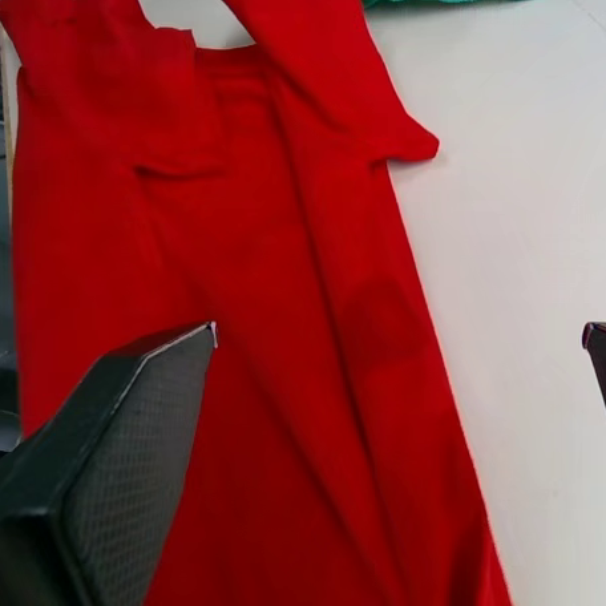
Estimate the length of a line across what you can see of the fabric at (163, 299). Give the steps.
Actual span ~ 15.9 cm
Endpoints: (18, 308), (418, 284)
Span in pixels = sqrt((418 - 18)**2 + (308 - 284)**2) = 401 px
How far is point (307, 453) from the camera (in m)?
0.189
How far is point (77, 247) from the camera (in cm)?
21.7
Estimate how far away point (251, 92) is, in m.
0.290
